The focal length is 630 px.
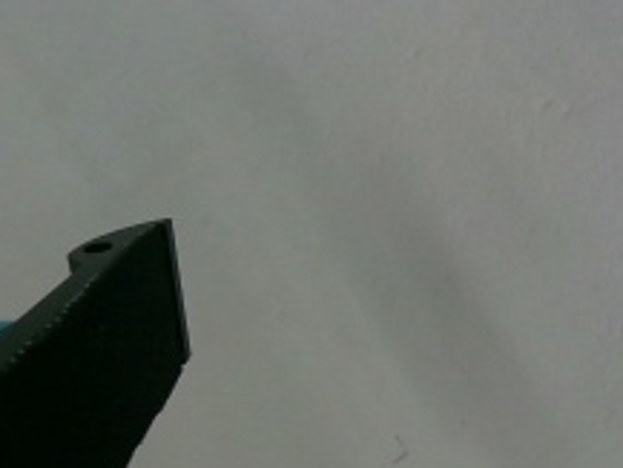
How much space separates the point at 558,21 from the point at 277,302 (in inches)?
4.55

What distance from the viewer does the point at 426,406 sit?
184 millimetres

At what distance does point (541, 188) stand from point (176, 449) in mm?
133

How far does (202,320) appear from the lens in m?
0.193

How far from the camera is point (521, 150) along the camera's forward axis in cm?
17.3

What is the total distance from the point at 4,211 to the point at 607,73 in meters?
0.181

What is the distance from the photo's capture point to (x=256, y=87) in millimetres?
184

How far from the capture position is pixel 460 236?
17.8 centimetres

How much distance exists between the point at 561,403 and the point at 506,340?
0.025 metres

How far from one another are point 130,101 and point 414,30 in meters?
0.085

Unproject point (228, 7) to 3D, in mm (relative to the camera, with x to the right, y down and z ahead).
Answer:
(-23, -66, 183)

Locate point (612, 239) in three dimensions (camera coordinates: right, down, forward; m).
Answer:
(0.087, 0.002, 0.171)

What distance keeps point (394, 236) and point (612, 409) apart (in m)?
0.082

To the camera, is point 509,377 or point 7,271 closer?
point 509,377

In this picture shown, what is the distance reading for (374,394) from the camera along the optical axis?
0.612 feet

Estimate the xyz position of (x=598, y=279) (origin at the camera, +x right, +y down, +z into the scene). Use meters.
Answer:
(0.084, 0.014, 0.172)

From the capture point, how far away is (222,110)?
186 millimetres

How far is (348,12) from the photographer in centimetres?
17.7

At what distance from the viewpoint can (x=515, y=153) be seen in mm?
173

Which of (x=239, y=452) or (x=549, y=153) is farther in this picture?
(x=239, y=452)

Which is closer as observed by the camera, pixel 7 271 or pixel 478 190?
pixel 478 190
